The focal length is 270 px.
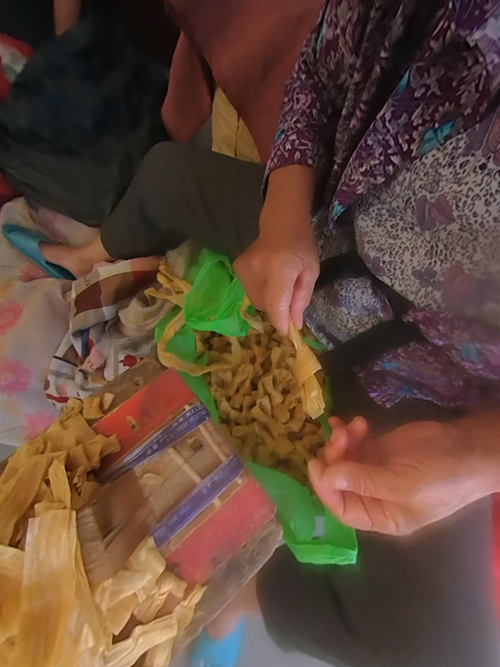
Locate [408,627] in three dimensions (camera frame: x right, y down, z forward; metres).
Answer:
(0.151, 0.282, 0.289)

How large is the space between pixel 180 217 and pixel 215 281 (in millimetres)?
162

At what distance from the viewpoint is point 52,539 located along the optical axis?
159mm

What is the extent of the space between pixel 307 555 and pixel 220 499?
113 mm

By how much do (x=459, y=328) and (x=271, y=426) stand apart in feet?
0.963

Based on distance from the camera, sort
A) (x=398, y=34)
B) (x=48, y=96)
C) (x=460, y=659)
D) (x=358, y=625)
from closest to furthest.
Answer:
(x=398, y=34)
(x=460, y=659)
(x=358, y=625)
(x=48, y=96)

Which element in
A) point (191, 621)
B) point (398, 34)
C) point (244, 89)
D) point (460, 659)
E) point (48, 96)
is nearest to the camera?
point (398, 34)

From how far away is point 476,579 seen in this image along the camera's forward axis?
29.5 centimetres

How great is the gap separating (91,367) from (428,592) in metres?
0.617

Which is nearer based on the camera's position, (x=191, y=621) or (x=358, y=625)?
(x=191, y=621)

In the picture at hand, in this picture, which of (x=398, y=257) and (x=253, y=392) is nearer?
(x=398, y=257)

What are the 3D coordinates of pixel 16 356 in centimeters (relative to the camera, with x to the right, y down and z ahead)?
(-52.7, 5.0, 58.9)

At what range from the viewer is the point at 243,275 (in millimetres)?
258

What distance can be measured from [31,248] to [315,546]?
0.844 metres

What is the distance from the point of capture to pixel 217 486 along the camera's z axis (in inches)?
9.56

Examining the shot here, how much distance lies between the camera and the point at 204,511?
0.242 m

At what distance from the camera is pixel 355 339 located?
1.059ft

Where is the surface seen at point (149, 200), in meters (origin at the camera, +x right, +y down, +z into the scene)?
(-0.179, -0.236, 0.466)

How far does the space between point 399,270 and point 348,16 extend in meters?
0.219

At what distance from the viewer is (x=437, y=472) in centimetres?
20.8

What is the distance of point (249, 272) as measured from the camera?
0.250 metres

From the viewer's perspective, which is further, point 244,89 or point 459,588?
point 244,89

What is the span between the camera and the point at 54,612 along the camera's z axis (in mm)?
151
